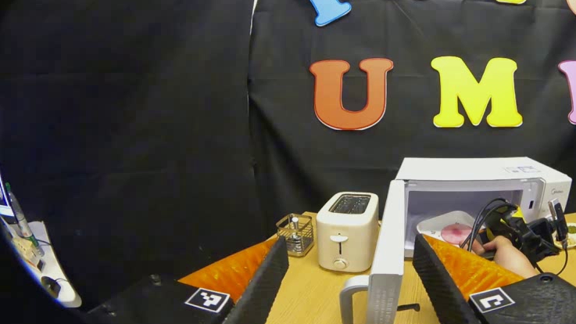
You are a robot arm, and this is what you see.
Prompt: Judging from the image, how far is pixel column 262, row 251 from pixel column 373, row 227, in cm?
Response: Estimated: 41.8 centimeters.

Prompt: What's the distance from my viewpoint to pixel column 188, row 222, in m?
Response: 0.862 meters or so.

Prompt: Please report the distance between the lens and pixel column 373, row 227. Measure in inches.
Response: Pixel column 373, row 227 sits about 19.6 inches away.

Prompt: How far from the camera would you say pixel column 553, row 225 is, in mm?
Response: That's 198 millimeters.

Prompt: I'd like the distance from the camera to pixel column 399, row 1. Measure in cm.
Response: The depth is 70.2 centimeters.

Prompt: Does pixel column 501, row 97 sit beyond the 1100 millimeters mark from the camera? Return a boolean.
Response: false

